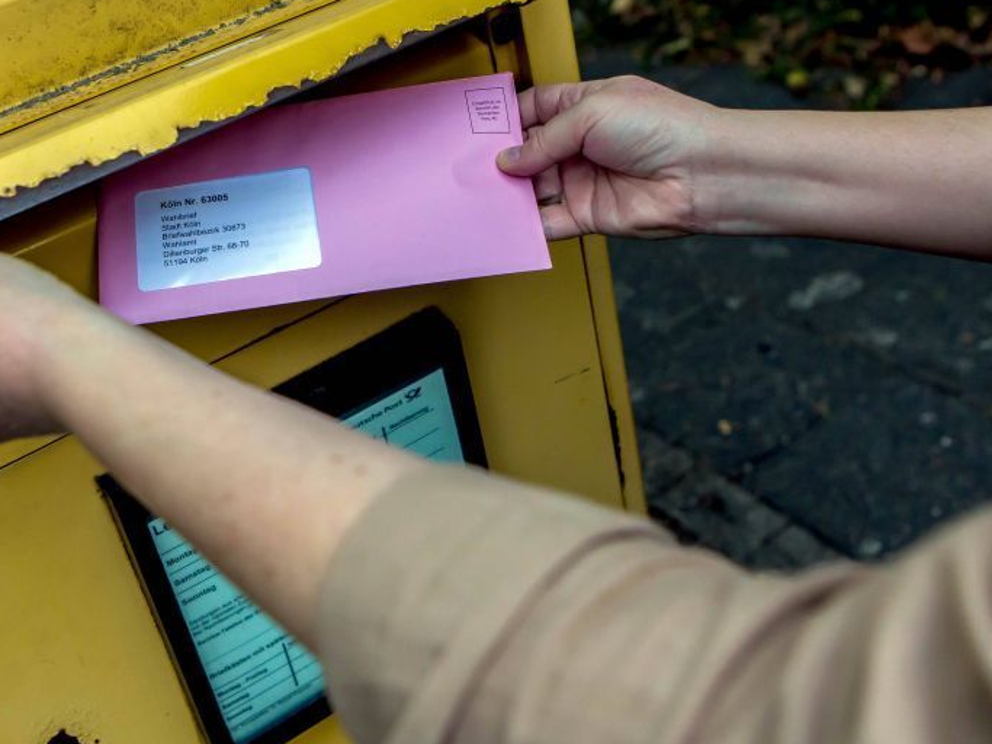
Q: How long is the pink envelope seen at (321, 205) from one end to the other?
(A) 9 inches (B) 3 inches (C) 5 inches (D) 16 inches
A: A
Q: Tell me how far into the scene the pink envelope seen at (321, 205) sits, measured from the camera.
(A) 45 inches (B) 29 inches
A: B
